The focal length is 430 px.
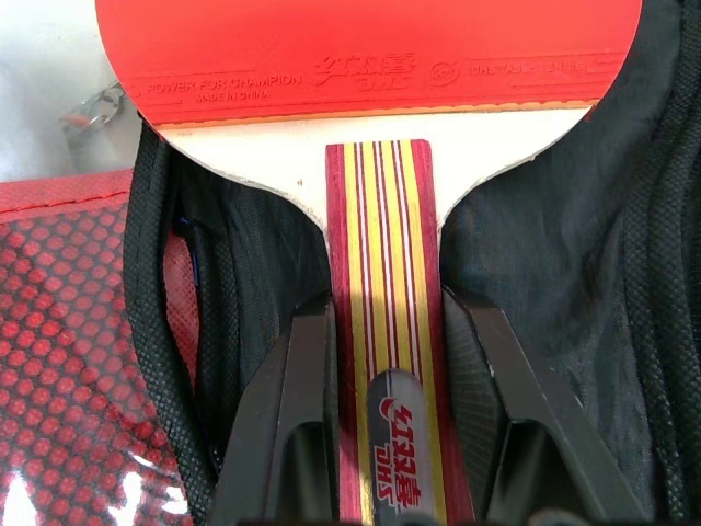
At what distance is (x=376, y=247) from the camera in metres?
0.092

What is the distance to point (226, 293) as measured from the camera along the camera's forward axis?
11.0 centimetres

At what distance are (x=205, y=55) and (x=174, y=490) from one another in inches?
3.95

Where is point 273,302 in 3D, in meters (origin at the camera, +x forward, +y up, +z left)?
(0.111, -0.010, 0.018)

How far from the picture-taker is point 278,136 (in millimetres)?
104

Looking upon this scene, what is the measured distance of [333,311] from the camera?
0.086 metres

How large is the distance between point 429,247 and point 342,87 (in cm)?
4.5

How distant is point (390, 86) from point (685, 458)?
0.353 feet

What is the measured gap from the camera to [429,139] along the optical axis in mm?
104

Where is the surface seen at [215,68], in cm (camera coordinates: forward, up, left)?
(10.5, 4.8, 3.2)

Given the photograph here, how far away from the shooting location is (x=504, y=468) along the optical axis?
6.4 cm

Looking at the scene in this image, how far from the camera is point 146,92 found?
10.3cm

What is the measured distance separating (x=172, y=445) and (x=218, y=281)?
4.0cm

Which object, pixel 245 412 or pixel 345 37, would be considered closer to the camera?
pixel 245 412

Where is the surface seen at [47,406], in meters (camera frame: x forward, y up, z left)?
(0.092, -0.031, 0.064)

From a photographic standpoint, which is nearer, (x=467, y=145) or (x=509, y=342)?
(x=509, y=342)

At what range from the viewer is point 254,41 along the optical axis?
0.107 m

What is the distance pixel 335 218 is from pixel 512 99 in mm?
55

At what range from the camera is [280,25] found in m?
0.107

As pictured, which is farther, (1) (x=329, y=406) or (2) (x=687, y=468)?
(2) (x=687, y=468)
